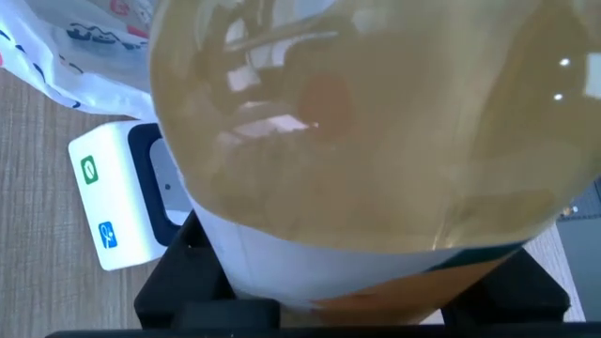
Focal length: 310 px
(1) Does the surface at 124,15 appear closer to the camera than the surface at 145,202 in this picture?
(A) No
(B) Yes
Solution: (A)
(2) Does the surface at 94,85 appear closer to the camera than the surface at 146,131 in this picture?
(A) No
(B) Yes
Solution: (B)
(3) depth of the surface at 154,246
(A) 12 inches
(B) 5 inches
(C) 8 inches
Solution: (C)
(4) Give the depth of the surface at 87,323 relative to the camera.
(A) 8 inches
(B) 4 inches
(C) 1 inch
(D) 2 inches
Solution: (A)
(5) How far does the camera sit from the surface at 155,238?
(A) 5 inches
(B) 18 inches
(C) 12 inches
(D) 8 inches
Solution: (D)
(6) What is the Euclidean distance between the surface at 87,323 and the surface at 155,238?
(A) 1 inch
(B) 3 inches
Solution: (B)
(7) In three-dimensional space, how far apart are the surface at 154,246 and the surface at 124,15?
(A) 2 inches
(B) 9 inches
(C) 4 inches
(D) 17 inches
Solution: (B)
